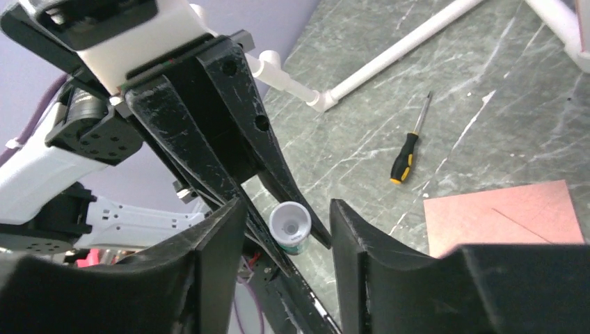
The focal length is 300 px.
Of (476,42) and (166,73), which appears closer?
(166,73)

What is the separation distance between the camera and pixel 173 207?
870mm

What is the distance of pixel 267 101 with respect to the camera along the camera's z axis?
802 millimetres

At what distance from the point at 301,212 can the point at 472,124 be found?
39.1 centimetres

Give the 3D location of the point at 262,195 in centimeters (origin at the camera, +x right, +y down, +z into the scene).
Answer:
(-8.9, 7.0, 71.2)

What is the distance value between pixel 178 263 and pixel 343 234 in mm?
54

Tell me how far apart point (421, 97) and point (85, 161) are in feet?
1.546

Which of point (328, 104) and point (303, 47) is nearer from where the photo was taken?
point (328, 104)

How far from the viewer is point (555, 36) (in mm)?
391

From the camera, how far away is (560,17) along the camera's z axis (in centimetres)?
37.0

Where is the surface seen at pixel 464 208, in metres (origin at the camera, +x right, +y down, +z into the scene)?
(0.224, 0.058, 0.409)

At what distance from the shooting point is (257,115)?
164 millimetres

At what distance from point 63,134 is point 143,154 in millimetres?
535

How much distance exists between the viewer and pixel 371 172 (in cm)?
52.7

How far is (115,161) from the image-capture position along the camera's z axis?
281mm

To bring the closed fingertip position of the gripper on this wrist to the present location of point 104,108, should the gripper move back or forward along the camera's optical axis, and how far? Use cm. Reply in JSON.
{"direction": "forward", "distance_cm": 9.3}

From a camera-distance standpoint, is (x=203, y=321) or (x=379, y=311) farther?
(x=203, y=321)

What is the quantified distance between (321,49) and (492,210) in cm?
50.2

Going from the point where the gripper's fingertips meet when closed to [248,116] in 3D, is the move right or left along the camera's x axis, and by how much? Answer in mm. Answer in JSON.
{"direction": "left", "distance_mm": 22}

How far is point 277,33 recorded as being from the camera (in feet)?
2.525

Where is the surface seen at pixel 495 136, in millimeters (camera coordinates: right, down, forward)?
(265, -39, 408)

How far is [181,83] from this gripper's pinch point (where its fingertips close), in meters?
0.081

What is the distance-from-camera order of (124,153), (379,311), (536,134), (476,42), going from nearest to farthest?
(379,311)
(124,153)
(536,134)
(476,42)

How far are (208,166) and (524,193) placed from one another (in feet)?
1.272

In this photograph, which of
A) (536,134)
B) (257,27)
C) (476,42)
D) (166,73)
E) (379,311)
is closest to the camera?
(379,311)

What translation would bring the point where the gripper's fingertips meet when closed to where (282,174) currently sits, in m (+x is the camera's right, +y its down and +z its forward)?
(-0.004, -0.014, 0.019)

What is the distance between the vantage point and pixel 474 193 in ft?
1.334
